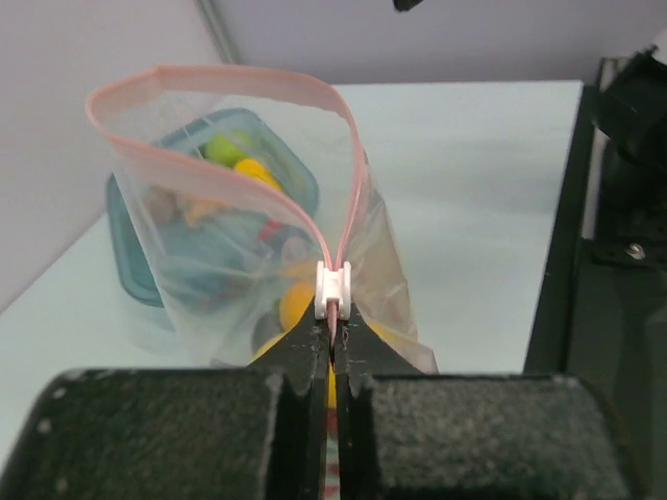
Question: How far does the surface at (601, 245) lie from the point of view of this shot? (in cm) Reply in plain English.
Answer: Somewhere near 40.6 cm.

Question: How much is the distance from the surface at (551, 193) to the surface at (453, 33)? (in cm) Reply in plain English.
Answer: Best guess: 36.6 cm.

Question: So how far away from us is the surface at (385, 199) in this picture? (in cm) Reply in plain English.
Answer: Estimated at 55.1 cm.

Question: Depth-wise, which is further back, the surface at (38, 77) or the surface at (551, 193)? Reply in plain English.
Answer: Probably the surface at (38, 77).

